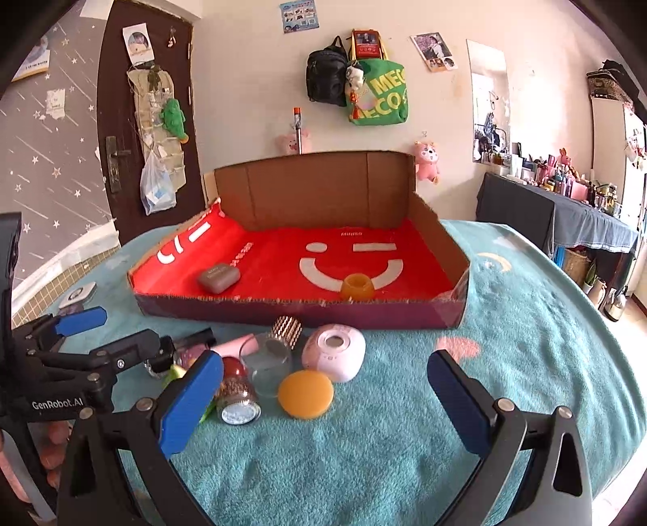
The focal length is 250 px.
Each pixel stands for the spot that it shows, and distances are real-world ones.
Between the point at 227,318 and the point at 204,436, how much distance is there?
0.121m

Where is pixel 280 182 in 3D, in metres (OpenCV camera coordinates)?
(-0.076, -0.171, 0.402)

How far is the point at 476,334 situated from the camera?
0.200m

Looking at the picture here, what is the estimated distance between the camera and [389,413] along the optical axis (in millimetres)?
148

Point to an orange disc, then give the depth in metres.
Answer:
(307, 393), 0.152 metres

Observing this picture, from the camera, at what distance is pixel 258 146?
1280mm

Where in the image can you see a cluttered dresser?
(566, 203)

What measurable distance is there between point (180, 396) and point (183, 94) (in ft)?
5.562

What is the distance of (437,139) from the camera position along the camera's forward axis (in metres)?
1.166

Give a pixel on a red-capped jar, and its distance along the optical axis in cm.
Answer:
(236, 389), 14.8 cm

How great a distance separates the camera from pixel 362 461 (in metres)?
0.120

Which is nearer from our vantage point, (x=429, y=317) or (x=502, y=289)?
(x=429, y=317)

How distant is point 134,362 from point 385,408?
16.6 cm

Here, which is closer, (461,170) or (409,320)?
(409,320)

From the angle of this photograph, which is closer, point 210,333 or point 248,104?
point 210,333

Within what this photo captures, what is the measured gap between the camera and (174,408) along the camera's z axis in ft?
0.209

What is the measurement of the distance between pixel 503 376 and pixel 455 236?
1.027 ft

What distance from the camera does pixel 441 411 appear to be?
143 millimetres

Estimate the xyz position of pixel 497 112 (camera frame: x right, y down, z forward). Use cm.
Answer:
(109.0, -105.9, 99.2)

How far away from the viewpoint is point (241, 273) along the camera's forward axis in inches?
12.43

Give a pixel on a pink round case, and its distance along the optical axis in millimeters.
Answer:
(333, 358), 171 millimeters

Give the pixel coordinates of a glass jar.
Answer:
(266, 365)
